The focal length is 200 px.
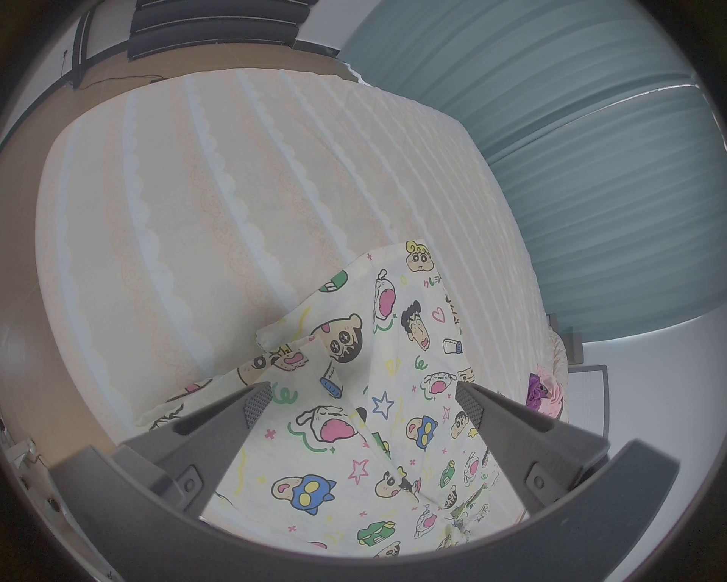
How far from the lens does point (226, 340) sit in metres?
0.121

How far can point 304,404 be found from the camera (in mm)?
131

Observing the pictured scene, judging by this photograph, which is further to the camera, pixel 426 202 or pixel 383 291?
pixel 426 202

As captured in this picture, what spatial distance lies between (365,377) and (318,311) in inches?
2.92

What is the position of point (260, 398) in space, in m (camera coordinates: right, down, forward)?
(-0.049, 0.052, 0.082)

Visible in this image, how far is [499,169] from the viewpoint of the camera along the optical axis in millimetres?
1029

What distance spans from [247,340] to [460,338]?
11.53 inches

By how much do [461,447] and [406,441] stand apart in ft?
0.508

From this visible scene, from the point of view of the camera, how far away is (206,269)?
4.78 inches

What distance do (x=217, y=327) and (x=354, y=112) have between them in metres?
0.388

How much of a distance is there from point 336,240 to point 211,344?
14.4 cm

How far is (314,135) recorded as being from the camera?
21.0 cm

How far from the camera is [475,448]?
268mm

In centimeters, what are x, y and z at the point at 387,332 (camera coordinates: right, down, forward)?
(2.6, 4.3, 20.4)

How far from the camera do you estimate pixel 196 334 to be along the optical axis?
0.109m

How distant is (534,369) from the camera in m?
0.605

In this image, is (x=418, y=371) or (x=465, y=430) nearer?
(x=418, y=371)

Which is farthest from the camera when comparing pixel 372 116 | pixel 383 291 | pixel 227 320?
pixel 372 116

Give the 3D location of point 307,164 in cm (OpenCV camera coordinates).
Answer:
(-6.2, -14.3, 19.4)

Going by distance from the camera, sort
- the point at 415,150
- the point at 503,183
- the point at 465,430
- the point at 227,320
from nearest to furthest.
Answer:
1. the point at 227,320
2. the point at 465,430
3. the point at 415,150
4. the point at 503,183

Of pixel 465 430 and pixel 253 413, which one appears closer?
pixel 253 413

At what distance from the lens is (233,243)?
0.137 meters
